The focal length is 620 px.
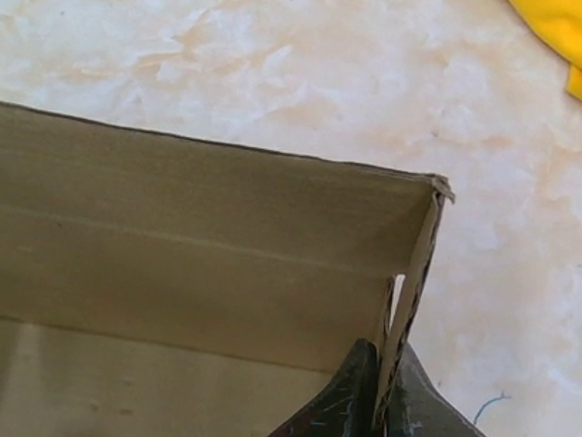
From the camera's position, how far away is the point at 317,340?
8.56 inches

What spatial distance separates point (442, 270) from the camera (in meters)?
0.281

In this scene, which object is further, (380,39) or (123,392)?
(380,39)

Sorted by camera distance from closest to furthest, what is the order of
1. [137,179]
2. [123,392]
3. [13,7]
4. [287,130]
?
[137,179] → [123,392] → [287,130] → [13,7]

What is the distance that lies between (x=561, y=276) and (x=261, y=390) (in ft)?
0.482

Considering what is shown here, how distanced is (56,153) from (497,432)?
0.204 meters

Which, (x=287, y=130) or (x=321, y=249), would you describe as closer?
(x=321, y=249)

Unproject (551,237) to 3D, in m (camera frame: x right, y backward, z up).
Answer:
(0.125, -0.282, -0.009)

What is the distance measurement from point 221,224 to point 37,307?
0.436 feet

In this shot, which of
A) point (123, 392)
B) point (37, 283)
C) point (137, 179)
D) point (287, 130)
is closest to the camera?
point (137, 179)

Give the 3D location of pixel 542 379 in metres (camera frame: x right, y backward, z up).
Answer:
(0.112, -0.256, -0.071)

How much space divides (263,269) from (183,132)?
172mm

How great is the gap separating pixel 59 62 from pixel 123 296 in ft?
0.572

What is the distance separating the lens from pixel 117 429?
259 millimetres

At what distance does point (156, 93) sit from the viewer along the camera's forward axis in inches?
13.08

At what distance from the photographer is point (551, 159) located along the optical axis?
0.980ft

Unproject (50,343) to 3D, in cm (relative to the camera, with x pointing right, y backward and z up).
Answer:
(-9.9, -27.5, -5.3)

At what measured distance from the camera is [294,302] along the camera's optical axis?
188mm

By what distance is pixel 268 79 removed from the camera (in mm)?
330

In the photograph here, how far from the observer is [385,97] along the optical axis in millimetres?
321

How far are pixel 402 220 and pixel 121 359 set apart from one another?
0.592ft

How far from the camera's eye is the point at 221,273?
0.178 m

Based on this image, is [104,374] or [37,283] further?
[104,374]
